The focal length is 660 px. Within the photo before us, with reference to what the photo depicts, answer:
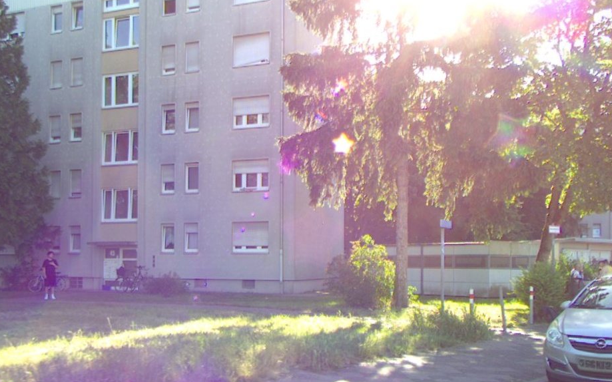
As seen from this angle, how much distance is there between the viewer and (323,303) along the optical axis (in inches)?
818

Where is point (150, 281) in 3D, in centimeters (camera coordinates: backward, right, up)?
(-2608, -631, -352)

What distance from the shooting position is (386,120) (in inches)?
721

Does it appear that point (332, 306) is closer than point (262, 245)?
Yes

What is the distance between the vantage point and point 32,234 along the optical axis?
90.1 ft

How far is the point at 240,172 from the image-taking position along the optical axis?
31696mm

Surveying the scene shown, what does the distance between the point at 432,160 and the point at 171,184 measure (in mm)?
14969

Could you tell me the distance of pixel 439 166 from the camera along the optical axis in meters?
19.2

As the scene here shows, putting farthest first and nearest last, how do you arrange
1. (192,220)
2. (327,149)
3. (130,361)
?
1. (192,220)
2. (327,149)
3. (130,361)

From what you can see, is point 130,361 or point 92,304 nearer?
point 130,361

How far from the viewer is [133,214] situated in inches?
1328

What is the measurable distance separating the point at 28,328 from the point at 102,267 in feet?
58.8

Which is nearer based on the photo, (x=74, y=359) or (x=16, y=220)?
(x=74, y=359)

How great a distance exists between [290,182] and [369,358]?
61.3 feet

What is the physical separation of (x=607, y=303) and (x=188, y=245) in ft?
73.8

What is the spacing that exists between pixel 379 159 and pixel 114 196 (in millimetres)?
15588

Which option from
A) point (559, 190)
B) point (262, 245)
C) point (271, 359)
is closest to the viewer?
point (271, 359)

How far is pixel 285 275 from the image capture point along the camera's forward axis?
28.0 metres

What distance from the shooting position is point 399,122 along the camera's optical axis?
18.0m

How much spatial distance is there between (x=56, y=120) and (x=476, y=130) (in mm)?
21396

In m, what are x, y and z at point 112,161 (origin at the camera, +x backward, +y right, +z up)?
(-30.79, -9.23, 1.41)

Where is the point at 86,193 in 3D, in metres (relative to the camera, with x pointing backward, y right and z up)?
(-30.94, -10.59, -0.08)

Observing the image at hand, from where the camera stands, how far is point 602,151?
22101mm
